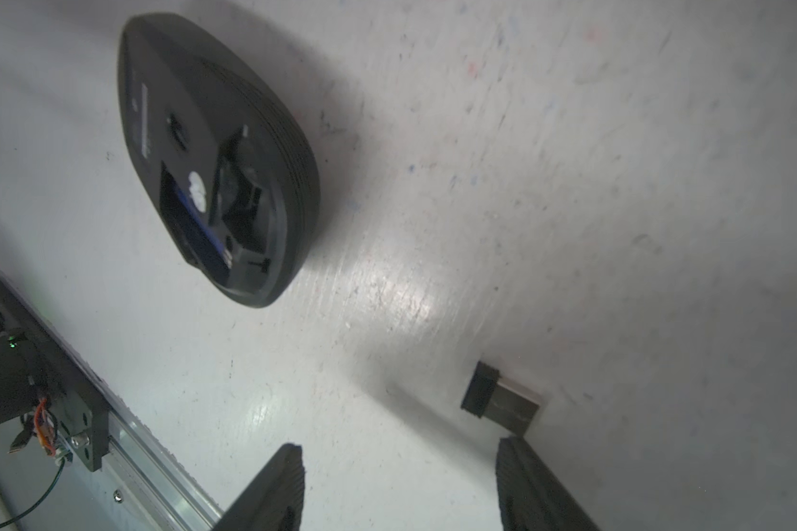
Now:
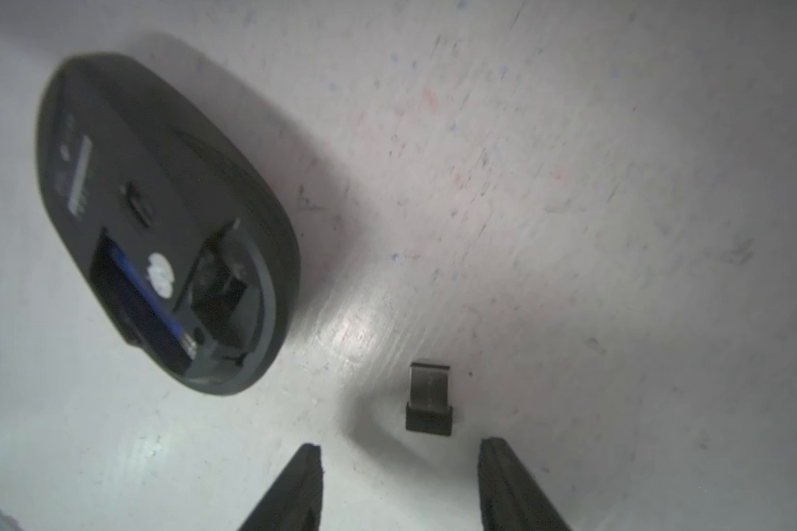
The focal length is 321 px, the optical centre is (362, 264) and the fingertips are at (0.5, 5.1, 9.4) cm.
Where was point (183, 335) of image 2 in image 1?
[223, 250]
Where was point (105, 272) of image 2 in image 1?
[171, 206]
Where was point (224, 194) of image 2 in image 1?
[234, 105]
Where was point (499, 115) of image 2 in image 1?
out of view
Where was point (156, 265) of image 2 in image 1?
[194, 183]
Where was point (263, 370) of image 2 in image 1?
[287, 280]
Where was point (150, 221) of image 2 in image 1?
[186, 143]
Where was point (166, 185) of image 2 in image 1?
[192, 108]
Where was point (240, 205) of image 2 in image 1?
[247, 113]
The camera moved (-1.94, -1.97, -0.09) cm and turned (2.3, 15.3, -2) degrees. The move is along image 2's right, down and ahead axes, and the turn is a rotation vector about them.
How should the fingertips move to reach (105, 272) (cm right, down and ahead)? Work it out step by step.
Same point in image 1: (171, 206)
Lens distortion: small
Without the rotation = (171, 206) rotated by (-2.3, -15.3, 2) degrees = (34, 197)
Disparity in y = 197 − 272 = -75 px
Pixels from centre = 197 − 264 = -67 px
Depth = (focal length × move down − pixels from centre × move ahead) ÷ disparity = (321 × (-1.97) − (-67) × (-0.09)) ÷ (-75) = (-632.37 − 6.03) ÷ (-75) = -638.4 ÷ (-75) = 8.5 cm
Right of the camera = (x − centre x) × depth ÷ focal length = (105 − 362) × 8.5 ÷ 321 = -6.8 cm
Down from the camera = (y − centre y) × depth ÷ focal length = (272 − 264) × 8.5 ÷ 321 = 0.2 cm
Offset = (right, down, depth) − fingertips = (-6.8, 0.2, 8.5) − (0.5, 5.1, 9.4) = (-7.3, -4.9, -0.9) cm
Between the fingers? no
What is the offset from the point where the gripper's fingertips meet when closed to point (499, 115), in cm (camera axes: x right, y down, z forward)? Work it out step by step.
Same point in image 1: out of view, so can't triangulate
Depth by eye ≈ 8.1 cm
Right of the camera ≈ 3.5 cm
Down from the camera ≈ -3.5 cm
Offset = (right, down, depth) − fingertips = (3.5, -3.5, 8.1) − (0.5, 5.1, 9.4) = (3.0, -8.6, -1.3) cm
Between the fingers? no
